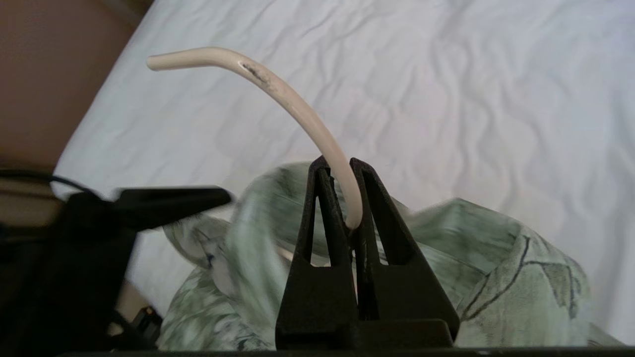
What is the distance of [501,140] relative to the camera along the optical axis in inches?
15.99

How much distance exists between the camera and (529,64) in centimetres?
41.0

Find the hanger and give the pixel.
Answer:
[278, 89]

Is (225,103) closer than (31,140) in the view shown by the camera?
Yes

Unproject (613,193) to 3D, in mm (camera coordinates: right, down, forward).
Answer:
(323, 16, 344)

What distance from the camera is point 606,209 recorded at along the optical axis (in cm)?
34.2

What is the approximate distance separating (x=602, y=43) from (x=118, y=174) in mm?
768

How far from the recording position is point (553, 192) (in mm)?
368

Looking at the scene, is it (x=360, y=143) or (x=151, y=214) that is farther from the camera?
(x=360, y=143)

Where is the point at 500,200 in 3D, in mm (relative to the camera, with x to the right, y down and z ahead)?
(224, 26, 389)

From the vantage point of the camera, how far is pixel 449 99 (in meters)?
0.443

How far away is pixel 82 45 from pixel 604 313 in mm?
1745

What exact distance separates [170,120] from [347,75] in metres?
0.334

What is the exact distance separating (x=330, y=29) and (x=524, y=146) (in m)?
0.339

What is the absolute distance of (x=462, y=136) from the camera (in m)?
0.425

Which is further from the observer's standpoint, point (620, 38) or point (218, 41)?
point (218, 41)

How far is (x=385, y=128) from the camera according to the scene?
0.461m

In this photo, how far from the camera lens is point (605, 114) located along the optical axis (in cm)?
36.3
